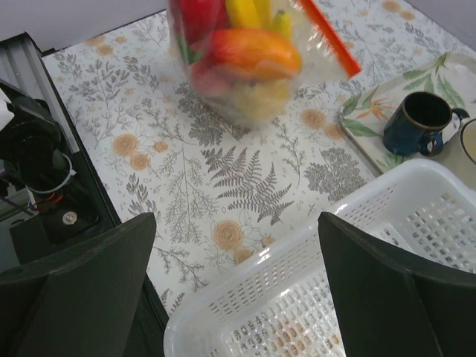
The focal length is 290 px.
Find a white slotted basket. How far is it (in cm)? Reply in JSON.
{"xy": [270, 308], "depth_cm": 35.4}
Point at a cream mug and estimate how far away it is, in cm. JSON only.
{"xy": [457, 156], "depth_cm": 35.8}
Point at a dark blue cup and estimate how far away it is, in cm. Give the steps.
Location: (415, 126)
Opposite edges: (397, 109), (443, 143)
Size in pixels = sqrt((443 - 397)^2 + (143 - 109)^2) = 57 px
True size ≈ 7.2 cm
Depth = focal length * true size / size in pixels = 290 * 7.2 / 57 = 36.6 cm
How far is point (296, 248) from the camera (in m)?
0.301
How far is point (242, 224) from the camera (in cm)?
40.1
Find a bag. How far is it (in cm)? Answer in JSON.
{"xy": [248, 52], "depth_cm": 31.5}
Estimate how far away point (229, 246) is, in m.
0.388
